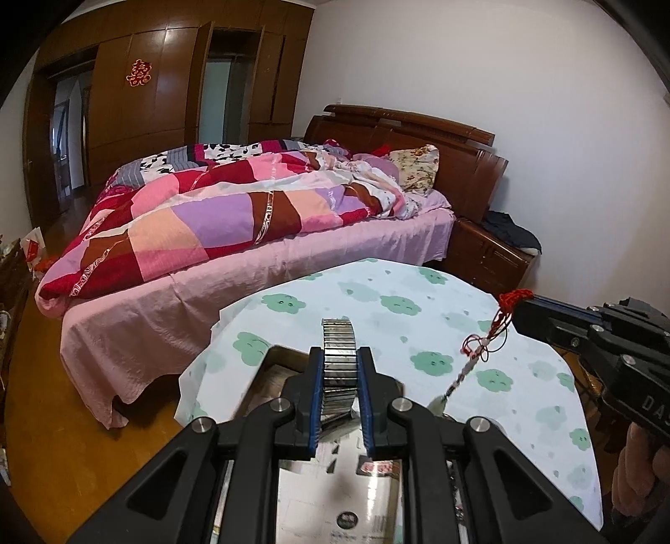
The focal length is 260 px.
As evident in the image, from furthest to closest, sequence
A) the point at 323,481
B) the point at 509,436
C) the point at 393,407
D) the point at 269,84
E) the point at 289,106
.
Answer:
1. the point at 289,106
2. the point at 269,84
3. the point at 509,436
4. the point at 323,481
5. the point at 393,407

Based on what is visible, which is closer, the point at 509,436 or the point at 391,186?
the point at 509,436

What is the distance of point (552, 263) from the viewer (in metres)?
1.237

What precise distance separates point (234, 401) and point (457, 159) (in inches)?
67.39

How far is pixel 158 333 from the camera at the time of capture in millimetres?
569

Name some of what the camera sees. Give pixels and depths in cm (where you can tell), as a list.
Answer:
- shallow rectangular metal tin [268,363]
- silver expanding watchband [338,334]: 12.1 cm

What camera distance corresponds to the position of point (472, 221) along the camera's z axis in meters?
1.395

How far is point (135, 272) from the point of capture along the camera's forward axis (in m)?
0.516

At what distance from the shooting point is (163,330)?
578mm

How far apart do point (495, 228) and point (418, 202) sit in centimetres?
50.1

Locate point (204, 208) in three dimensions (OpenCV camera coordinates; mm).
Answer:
(-400, -240, 671)

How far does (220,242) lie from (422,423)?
0.729 meters

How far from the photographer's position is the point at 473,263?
53.57 inches

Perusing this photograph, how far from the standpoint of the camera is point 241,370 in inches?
10.36

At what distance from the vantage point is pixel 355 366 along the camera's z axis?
10.8 centimetres

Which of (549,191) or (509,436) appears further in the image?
(549,191)

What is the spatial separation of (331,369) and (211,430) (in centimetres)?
5.8

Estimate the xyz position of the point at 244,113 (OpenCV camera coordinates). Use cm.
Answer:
(-107.5, -202.3, 233.4)
